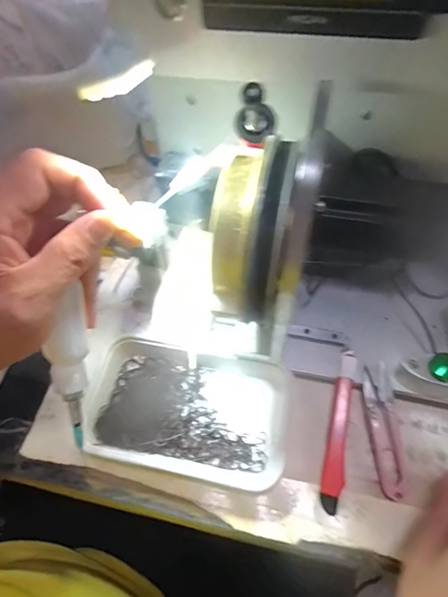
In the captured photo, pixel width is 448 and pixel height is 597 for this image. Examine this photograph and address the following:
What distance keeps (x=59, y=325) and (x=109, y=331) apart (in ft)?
0.518

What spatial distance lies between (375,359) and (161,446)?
0.202 meters

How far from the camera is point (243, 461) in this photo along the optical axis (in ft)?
1.000

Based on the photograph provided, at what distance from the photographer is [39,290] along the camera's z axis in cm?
20.0

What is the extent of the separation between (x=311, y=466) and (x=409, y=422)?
9.6cm

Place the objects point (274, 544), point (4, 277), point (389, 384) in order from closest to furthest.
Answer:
point (4, 277)
point (274, 544)
point (389, 384)

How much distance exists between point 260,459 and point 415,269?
245 mm

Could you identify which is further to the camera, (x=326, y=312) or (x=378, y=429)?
(x=326, y=312)

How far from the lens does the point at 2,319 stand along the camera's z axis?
192mm

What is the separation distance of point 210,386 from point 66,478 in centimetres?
14.2

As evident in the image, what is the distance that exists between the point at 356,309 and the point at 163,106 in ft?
0.886

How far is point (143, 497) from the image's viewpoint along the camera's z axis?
0.299 meters

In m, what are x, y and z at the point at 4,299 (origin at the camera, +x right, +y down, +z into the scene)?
(-0.115, 0.001, 0.192)

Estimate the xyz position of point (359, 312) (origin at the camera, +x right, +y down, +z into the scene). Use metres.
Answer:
(0.134, 0.014, 0.363)

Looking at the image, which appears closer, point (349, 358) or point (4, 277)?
point (4, 277)

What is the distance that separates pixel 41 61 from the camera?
70.5 centimetres

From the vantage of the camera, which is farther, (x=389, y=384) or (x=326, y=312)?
(x=326, y=312)

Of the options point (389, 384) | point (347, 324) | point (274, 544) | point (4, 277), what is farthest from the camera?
point (347, 324)

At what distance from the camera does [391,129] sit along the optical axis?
0.305 m

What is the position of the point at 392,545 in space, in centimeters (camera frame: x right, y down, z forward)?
(12.4, 18.2, 27.0)

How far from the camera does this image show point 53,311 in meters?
0.204

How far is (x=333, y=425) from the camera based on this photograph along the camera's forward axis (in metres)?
0.307

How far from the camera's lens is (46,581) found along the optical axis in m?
0.318
